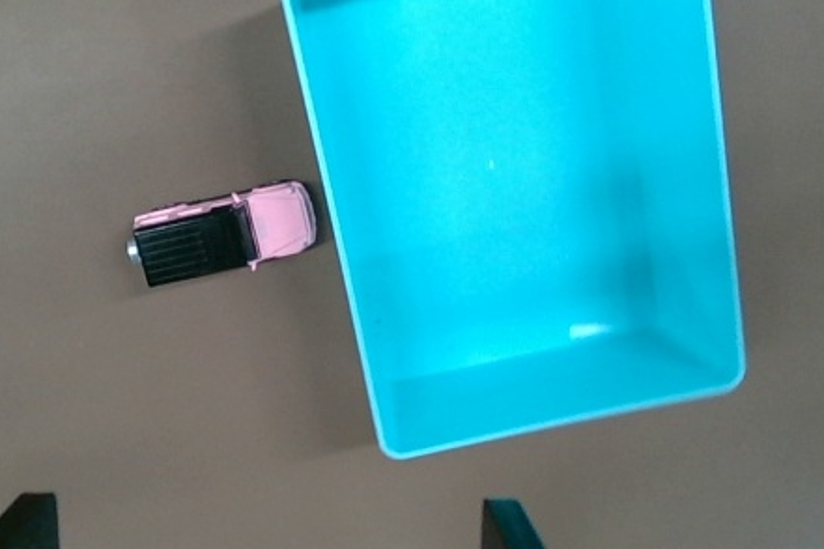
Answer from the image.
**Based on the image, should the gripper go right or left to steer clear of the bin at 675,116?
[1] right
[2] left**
2

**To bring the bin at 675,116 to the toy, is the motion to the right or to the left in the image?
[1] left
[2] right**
1

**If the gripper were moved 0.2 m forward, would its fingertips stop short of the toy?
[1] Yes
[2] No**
1

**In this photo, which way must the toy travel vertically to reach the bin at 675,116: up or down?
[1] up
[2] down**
1

